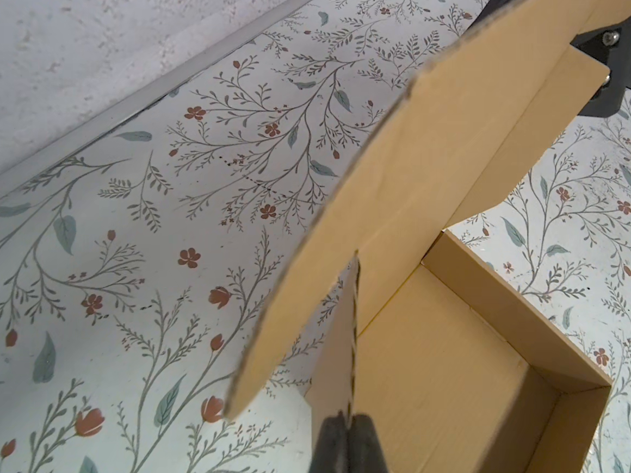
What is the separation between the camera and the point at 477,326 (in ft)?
0.97

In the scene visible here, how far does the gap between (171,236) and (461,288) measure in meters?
0.24

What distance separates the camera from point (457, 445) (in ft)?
0.84

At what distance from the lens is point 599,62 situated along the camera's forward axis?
16.7 cm

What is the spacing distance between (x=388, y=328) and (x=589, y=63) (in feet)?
0.68

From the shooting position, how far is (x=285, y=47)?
41.9cm

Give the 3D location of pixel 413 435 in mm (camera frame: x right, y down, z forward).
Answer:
(70, 131, 255)

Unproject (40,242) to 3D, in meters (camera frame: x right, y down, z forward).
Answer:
(-0.203, 0.003, 0.296)

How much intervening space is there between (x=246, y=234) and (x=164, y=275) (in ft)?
0.22

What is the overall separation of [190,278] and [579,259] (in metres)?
0.35

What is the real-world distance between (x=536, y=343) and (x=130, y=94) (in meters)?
0.42

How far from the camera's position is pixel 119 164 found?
33.1 centimetres

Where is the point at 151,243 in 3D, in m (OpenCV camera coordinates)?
(-0.126, 0.005, 0.302)

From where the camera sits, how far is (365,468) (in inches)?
2.90

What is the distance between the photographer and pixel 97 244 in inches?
11.77

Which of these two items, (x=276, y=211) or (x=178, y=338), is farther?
(x=276, y=211)

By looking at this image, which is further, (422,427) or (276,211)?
(276,211)

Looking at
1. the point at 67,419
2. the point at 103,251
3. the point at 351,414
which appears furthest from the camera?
the point at 103,251

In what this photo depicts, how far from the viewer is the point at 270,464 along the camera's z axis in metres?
0.24

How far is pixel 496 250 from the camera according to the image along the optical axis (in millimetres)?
329

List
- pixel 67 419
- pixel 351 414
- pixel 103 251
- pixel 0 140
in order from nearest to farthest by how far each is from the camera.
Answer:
1. pixel 351 414
2. pixel 67 419
3. pixel 103 251
4. pixel 0 140

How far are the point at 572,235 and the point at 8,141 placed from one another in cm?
52.0

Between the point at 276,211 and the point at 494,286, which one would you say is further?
the point at 276,211
